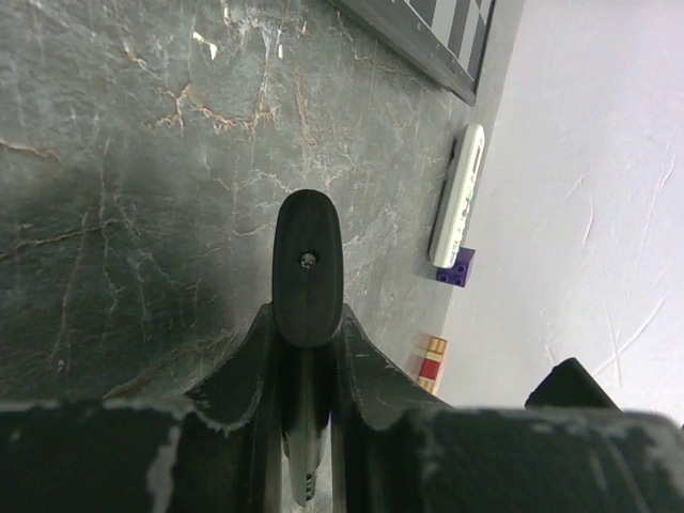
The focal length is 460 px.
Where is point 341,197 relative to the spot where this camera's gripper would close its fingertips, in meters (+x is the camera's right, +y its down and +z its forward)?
(0.010, -0.045, 0.057)

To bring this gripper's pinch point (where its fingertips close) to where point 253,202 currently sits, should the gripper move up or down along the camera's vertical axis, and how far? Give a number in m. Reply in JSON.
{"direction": "up", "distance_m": 0.036}

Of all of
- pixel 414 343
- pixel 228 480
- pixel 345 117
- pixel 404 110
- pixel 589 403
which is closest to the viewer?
pixel 228 480

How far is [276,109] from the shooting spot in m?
0.141

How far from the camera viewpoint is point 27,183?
7.4cm

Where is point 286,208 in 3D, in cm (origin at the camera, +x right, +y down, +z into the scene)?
(-1.2, -1.1, 10.3)

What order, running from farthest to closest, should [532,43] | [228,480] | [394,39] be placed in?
1. [532,43]
2. [394,39]
3. [228,480]

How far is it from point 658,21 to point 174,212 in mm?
814

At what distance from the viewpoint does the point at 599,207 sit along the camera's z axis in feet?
2.266

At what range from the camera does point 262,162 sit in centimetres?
14.1

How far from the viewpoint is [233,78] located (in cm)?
11.8

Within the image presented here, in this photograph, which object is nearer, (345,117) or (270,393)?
(270,393)

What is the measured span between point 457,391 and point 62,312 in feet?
2.382

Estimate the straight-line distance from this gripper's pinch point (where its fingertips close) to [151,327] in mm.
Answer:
52

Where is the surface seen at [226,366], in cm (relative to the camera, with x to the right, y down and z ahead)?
(-2.4, 2.3, 9.4)

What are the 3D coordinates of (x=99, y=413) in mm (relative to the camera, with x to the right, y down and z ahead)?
(-18, 12, 33)

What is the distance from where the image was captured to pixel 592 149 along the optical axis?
0.696 m

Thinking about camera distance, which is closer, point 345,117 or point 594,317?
point 345,117

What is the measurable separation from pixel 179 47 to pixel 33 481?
9.3 cm

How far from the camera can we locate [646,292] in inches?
26.32

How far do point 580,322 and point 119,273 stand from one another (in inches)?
28.35

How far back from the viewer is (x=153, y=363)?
0.115 m

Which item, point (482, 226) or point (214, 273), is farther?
point (482, 226)

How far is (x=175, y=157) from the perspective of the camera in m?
0.106

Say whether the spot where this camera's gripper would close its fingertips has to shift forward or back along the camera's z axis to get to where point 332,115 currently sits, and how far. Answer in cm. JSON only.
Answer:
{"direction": "forward", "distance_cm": 3.0}

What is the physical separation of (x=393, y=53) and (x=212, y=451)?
0.220 m

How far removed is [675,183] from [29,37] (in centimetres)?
78.6
